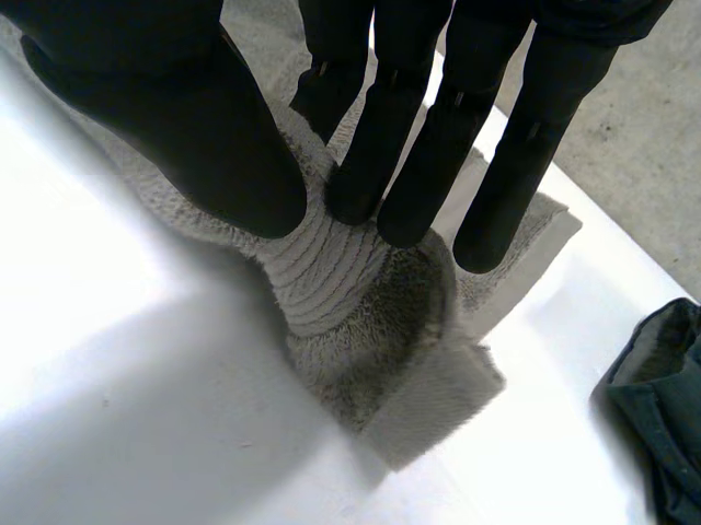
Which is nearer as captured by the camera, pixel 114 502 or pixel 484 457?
pixel 114 502

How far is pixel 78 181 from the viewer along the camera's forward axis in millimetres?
177

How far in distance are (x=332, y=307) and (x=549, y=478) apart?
15.1cm

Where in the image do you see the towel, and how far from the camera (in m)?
[362,327], 0.163 m

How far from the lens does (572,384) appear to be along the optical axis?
27.6 centimetres

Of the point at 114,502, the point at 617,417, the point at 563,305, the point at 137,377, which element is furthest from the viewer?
the point at 563,305

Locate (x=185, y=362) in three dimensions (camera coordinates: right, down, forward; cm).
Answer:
(-5.9, 3.8, 15.8)

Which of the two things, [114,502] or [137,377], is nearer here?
[114,502]

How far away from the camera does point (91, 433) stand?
13.0 cm

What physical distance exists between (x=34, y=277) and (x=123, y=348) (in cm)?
4.0

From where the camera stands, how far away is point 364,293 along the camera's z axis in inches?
6.27

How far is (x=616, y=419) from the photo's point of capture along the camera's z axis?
0.905 feet

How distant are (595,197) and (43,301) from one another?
2.141ft

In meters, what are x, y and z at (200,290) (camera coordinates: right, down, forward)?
(-0.061, 0.013, 0.180)

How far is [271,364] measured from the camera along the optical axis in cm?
17.5

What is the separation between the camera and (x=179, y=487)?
133 millimetres

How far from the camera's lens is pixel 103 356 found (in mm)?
145

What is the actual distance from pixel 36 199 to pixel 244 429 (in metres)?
0.12
